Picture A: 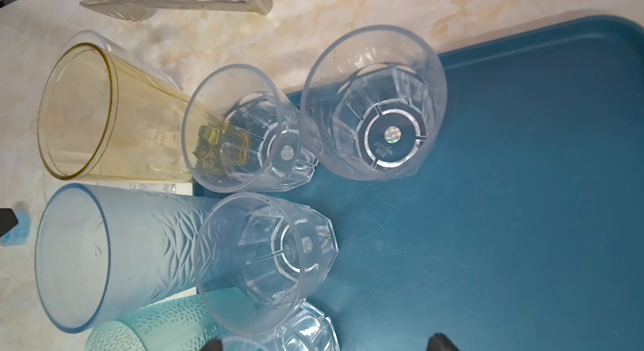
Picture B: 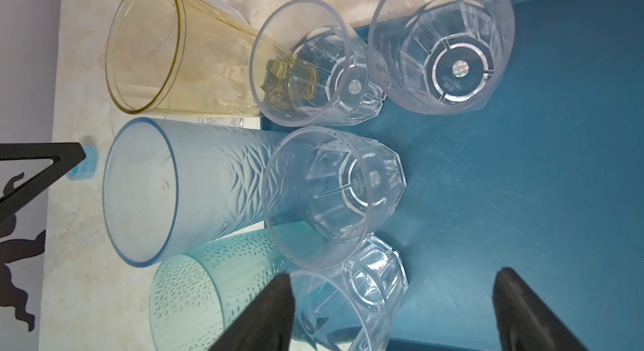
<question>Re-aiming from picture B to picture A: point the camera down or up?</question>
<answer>up</answer>
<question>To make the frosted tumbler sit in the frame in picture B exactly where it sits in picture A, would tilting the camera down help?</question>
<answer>no</answer>
